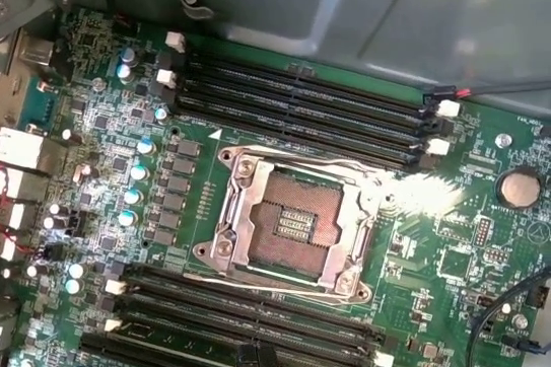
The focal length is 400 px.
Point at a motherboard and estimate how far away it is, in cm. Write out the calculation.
Location: (244, 194)
Edges: (17, 234), (540, 265)
Apparent size = √((540 − 17)² + (265 − 234)²) = 524 px
Actual size ≈ 28.9 cm
Depth = focal length × actual size ÷ apparent size = 400 × 28.9 ÷ 524 = 22.1 cm
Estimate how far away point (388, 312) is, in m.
0.22
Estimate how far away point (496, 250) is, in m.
0.22
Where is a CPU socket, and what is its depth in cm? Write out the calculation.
Location: (295, 222)
Edges: (222, 206), (370, 236)
Apparent size = √((370 − 222)² + (236 − 206)²) = 151 px
Actual size ≈ 8.2 cm
Depth = focal length × actual size ÷ apparent size = 400 × 8.2 ÷ 151 = 21.7 cm
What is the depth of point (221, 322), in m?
0.23
